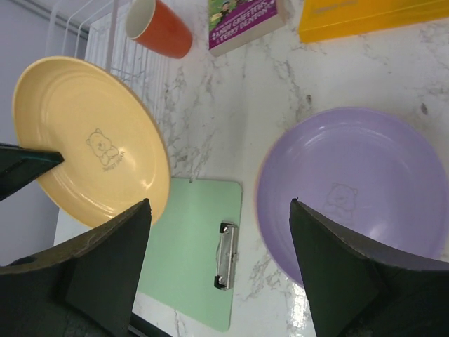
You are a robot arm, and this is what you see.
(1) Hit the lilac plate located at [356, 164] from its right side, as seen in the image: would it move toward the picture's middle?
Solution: yes
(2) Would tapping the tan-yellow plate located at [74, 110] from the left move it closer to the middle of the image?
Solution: yes
